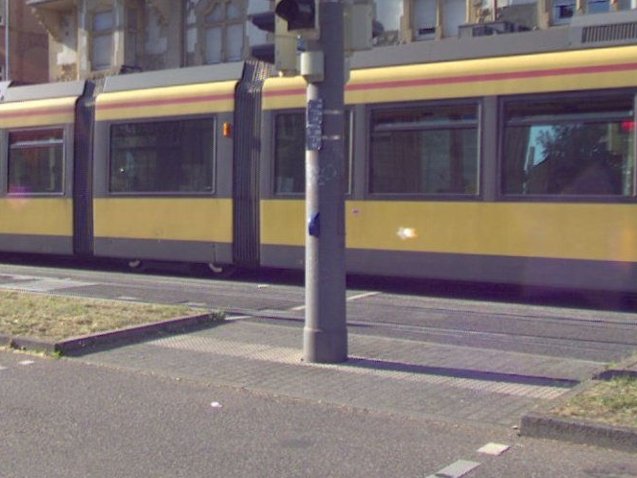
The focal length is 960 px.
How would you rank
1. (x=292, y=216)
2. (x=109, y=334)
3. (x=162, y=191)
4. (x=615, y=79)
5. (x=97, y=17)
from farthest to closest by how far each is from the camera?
(x=97, y=17)
(x=162, y=191)
(x=292, y=216)
(x=615, y=79)
(x=109, y=334)

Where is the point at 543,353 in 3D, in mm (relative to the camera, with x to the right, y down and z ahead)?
(1847, 933, 8675)

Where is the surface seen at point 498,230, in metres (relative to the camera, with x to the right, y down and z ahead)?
(2.13, -0.11, 12.35)

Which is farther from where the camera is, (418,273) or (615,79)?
(418,273)

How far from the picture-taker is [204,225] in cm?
1463

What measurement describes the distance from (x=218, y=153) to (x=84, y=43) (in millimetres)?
18062

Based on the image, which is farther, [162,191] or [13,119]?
[13,119]

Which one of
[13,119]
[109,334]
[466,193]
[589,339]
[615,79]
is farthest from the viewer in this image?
[13,119]

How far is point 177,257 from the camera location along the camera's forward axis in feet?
49.0

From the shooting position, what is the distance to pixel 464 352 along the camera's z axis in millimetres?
8538

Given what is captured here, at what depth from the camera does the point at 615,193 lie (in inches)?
462

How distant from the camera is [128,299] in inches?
484

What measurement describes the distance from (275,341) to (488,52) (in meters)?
5.39

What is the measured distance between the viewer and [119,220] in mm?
15480

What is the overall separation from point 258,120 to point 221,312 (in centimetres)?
472

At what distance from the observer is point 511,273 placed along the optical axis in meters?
12.3

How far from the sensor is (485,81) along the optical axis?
40.6 ft

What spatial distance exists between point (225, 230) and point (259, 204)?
28.6 inches

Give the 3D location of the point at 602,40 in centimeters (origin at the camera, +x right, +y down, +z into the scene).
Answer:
(322, -225, 1187)

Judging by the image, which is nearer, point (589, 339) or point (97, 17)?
point (589, 339)

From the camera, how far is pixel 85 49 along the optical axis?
3350 centimetres

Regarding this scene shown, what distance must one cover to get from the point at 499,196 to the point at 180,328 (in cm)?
472

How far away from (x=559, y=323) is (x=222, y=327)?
3.69 metres
